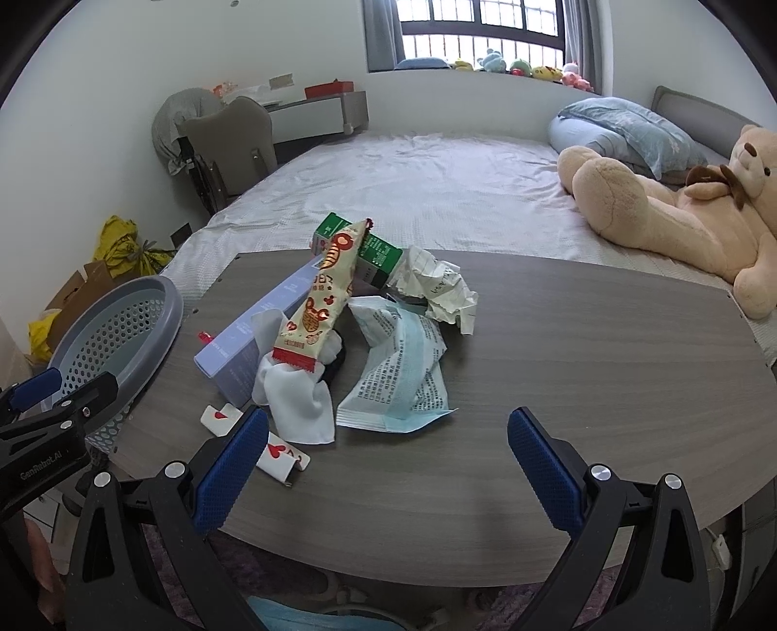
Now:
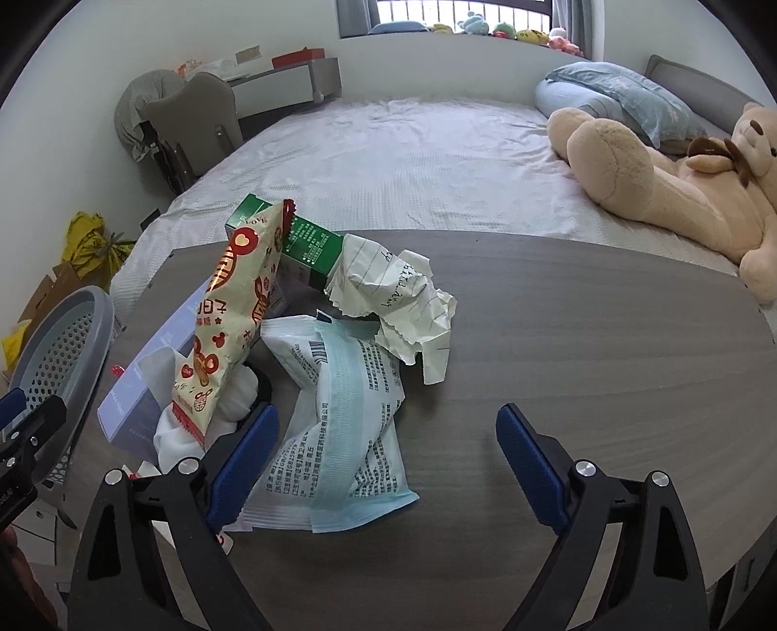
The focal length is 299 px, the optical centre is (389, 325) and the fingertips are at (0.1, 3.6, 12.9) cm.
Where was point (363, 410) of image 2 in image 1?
[422, 350]
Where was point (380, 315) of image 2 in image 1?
[429, 298]
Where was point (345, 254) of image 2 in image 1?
[409, 256]
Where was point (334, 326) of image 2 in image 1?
[399, 304]
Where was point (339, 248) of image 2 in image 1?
[399, 256]
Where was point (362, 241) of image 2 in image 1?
[420, 249]
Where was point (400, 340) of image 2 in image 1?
[443, 312]
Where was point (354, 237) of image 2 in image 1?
[415, 247]
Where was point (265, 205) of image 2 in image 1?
[344, 222]
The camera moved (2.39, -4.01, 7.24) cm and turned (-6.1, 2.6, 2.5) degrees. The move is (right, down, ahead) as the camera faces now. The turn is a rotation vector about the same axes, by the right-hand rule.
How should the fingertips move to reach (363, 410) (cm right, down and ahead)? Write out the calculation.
In image 1: (422, 350)
Lens distortion: small
With the camera's turn undone = (422, 350) rotated by (6.1, -2.6, -2.5) degrees = (409, 317)
Disparity in y = 317 - 410 = -93 px
Pixels from centre = 317 - 325 = -8 px
Depth = (focal length * move down - pixels from centre * move ahead) / disparity = (299 * (-4.01) - (-8) * 7.24) / (-93) = (-1198.99 - (-57.92)) / (-93) = -1141.07 / (-93) = 12.3 cm
Right of the camera = (x - centre x) * depth / focal length = (363 - 389) * 12.3 / 299 = -1.1 cm
Down from the camera = (y - centre y) * depth / focal length = (410 - 325) * 12.3 / 299 = 3.5 cm
From the fingertips = (right, down, depth) - fingertips = (-1.1, 3.5, 12.3) - (0.1, 3.6, 12.9) = (-1.2, -0.1, -0.6) cm
Between the fingers? yes
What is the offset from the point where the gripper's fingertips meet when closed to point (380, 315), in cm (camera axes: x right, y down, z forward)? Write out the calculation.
In image 1: (429, 298)
Lens distortion: small
With the camera's turn undone = (429, 298) rotated by (6.1, -2.6, -2.5) degrees = (414, 264)
Disparity in y = 264 - 315 = -51 px
Pixels from centre = 264 - 325 = -61 px
Depth = (focal length * move down - pixels from centre * move ahead) / disparity = (299 * (-4.01) - (-61) * 7.24) / (-51) = (-1198.99 - (-441.64)) / (-51) = -757.35 / (-51) = 14.8 cm
Right of the camera = (x - centre x) * depth / focal length = (380 - 389) * 14.8 / 299 = -0.4 cm
Down from the camera = (y - centre y) * depth / focal length = (315 - 325) * 14.8 / 299 = -0.5 cm
From the fingertips = (right, down, depth) - fingertips = (-0.4, -0.5, 14.8) - (0.1, 3.6, 12.9) = (-0.5, -4.1, 1.9) cm
Between the fingers? no
